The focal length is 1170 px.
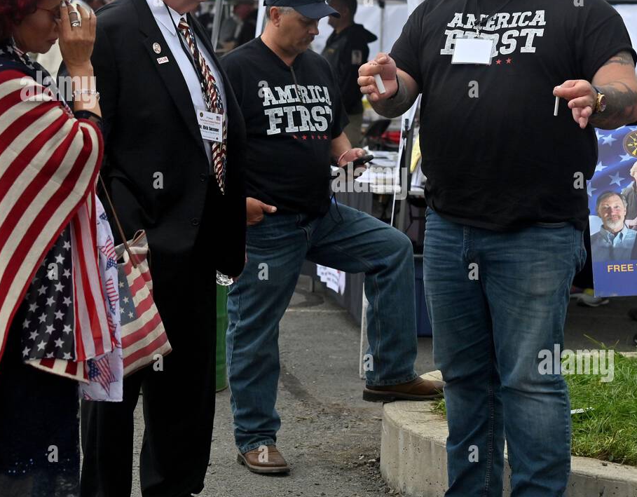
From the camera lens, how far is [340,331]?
24.7 feet

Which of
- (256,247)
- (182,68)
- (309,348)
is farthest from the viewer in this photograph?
(309,348)

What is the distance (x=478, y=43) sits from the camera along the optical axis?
11.5 feet

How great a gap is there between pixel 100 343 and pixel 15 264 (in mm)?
286

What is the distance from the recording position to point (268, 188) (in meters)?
4.93

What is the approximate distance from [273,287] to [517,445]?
1612 mm

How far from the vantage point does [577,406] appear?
4.62m

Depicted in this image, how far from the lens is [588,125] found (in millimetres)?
3496

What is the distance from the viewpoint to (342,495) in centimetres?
458

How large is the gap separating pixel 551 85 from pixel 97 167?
4.44 feet

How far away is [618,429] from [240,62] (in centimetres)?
214

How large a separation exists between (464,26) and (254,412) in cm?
201

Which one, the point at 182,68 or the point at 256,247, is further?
the point at 256,247

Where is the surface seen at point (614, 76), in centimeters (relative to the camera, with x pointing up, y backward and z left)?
(49, -329, -84)

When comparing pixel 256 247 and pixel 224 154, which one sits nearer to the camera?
pixel 224 154

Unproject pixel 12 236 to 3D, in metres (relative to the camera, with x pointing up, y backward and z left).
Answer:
(0.03, -2.86, 0.73)

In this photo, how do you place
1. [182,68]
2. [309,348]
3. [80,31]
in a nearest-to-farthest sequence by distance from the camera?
[80,31] → [182,68] → [309,348]

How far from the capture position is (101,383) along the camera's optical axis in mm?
3009

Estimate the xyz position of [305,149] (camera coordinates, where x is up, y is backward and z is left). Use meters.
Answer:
(0.42, -5.03, 0.06)

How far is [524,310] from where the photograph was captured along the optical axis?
11.4 feet

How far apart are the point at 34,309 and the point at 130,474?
3.24 ft

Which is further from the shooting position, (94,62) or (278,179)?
(278,179)

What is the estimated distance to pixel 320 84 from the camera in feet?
16.9
